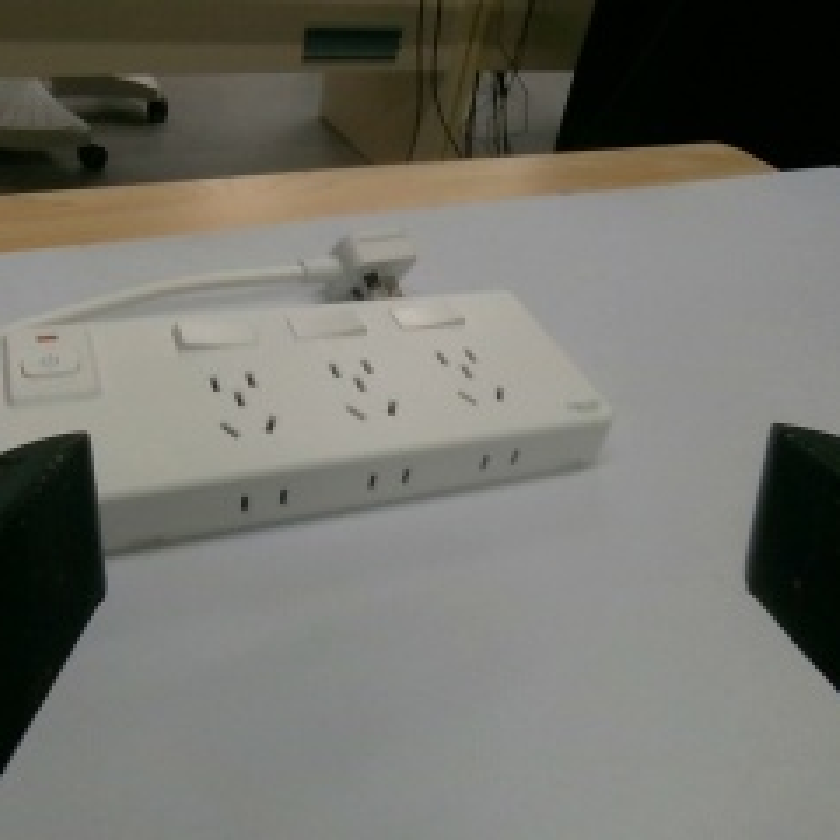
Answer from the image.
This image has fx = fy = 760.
[request] Using the usual image convention with the origin at the top-left corner, which has a smaller row index: the plug or the power strip?
[reply] The plug.
[request] If you convert top-origin pixel y to y-up coordinates using y' = height - y, which has the smaller y', the plug or the power strip?
[reply] The power strip.
[request] Pushing the power strip rightward: does that bring it nearer the image centre?
[reply] Yes.
[request] If a pan meant to centre the power strip went the right way but far too far, which edge of the view would the power strip drift toward, left or right?
[reply] Right.
